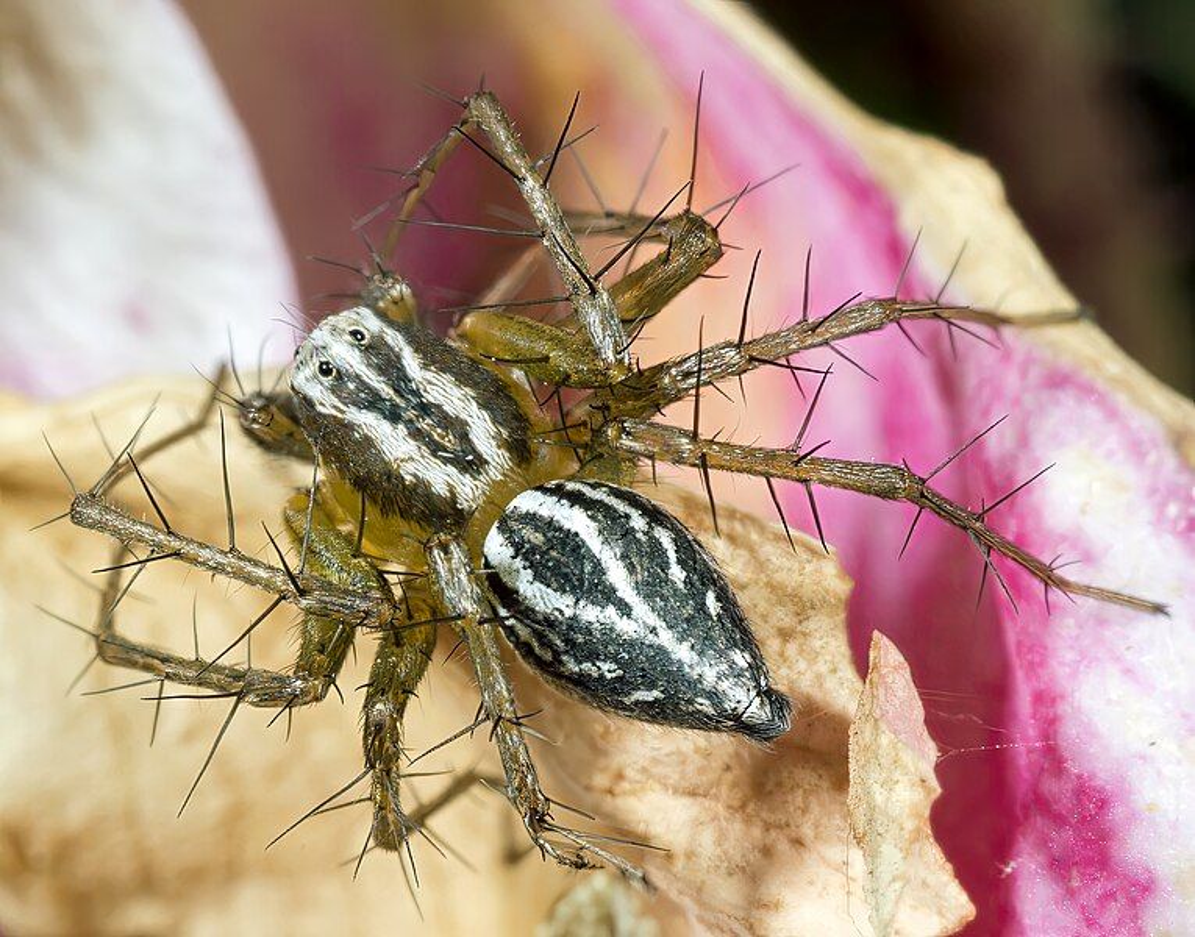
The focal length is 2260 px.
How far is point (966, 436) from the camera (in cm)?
2.3
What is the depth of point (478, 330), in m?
0.027
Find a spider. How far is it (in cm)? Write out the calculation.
Pixel: (516, 497)
Endpoints: (102, 614), (1078, 317)
Apparent span = sqrt((1078 - 102)**2 + (614 - 317)**2) = 1020 px
Real span ~ 1.1 cm
Depth = focal length * real span / apparent span = 2260 * 1.1 / 1020 = 2.4 cm
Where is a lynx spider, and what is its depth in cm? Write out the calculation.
Pixel: (561, 450)
Endpoints: (155, 676), (1077, 317)
Apparent span = sqrt((1077 - 155)**2 + (676 - 317)**2) = 989 px
Real span ~ 1.1 cm
Depth = focal length * real span / apparent span = 2260 * 1.1 / 989 = 2.5 cm
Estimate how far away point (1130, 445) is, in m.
0.022
